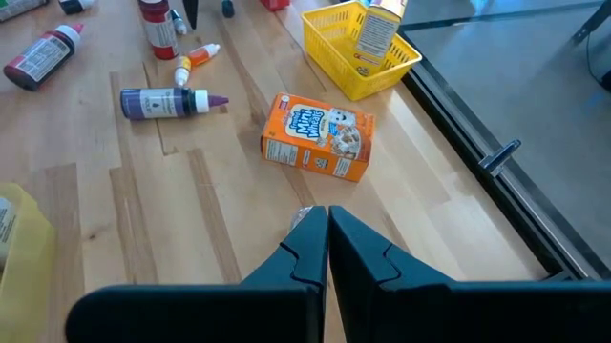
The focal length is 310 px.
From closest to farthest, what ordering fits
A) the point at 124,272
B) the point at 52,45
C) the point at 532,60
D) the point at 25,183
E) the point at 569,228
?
the point at 124,272 < the point at 25,183 < the point at 52,45 < the point at 569,228 < the point at 532,60

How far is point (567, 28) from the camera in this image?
2.494 m

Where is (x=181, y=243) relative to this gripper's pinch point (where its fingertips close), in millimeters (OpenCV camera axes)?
(-131, 55, 195)

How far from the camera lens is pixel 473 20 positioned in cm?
235.9

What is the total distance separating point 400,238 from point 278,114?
0.640ft

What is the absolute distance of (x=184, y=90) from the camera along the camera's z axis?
1.206ft

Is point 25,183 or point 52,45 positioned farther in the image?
point 52,45

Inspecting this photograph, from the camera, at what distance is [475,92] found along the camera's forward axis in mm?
1895

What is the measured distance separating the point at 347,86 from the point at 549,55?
260.0cm

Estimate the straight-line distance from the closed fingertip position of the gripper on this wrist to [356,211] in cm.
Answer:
24.9

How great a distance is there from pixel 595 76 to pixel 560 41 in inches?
15.89

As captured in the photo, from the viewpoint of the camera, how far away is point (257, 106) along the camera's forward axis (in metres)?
0.414

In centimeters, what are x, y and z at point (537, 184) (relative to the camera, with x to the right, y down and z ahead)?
(118.8, 8.1, 156.0)

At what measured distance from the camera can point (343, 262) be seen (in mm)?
82

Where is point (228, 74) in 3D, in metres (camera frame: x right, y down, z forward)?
(-0.107, -0.133, 0.439)

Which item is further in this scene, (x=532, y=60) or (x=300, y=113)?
(x=532, y=60)

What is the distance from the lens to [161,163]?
0.349m

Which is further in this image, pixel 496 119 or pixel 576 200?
pixel 496 119

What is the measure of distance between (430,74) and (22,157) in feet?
6.602

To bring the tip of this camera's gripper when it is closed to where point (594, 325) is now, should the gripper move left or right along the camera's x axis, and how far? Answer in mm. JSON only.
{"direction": "right", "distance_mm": 24}

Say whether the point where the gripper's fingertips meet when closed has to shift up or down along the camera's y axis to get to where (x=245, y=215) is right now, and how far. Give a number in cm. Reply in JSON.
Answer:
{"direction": "down", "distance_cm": 3.2}

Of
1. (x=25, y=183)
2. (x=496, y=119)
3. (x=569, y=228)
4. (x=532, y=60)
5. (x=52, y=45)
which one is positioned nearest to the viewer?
(x=25, y=183)

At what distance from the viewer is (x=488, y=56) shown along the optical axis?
6.978 ft

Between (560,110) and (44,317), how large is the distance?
2505 millimetres

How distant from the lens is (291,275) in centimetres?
6.0

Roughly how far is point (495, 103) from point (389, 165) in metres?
1.850

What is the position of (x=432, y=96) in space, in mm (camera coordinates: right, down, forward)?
(188, -105, 452)
